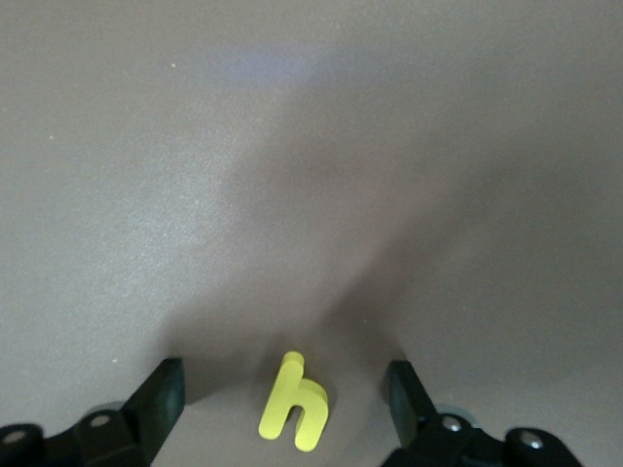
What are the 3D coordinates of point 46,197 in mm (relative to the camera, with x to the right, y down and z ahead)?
(-100, -14, 140)

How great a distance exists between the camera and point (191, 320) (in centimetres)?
14.4

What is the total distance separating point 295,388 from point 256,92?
108 millimetres

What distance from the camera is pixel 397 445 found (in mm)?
149

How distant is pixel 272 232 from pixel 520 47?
0.11 m

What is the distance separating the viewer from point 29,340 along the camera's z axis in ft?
0.48

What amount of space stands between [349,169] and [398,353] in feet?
0.24

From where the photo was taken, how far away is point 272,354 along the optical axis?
0.14 m

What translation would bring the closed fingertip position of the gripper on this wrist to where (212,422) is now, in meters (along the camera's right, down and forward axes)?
(-0.030, 0.016, -0.014)

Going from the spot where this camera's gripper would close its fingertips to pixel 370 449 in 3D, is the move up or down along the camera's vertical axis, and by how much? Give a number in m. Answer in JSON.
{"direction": "down", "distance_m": 0.026}

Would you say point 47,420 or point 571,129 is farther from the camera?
point 47,420

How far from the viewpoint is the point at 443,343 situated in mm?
142

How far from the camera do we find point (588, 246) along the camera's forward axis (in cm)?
13.5

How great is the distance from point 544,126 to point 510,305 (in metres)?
0.07

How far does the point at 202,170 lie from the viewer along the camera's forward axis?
0.14 metres

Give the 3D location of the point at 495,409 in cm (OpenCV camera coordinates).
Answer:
(7.1, 6.8, 14.5)

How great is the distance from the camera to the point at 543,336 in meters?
0.14

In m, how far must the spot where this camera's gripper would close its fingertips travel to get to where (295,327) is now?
0.03

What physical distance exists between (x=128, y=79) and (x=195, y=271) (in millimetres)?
73

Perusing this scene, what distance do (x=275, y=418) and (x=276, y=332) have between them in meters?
0.03

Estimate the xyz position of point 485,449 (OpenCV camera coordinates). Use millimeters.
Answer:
(47, 58, 102)

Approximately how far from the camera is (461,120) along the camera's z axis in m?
0.13

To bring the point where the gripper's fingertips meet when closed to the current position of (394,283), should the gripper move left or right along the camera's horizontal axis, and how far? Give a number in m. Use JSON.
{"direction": "right", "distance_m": 0.041}
